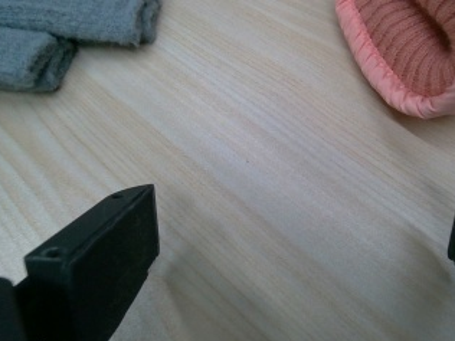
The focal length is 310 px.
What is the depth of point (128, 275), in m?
0.070
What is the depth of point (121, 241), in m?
0.067
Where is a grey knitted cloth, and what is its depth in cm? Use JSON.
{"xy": [19, 59], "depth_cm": 12.6}
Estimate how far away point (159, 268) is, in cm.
10.3
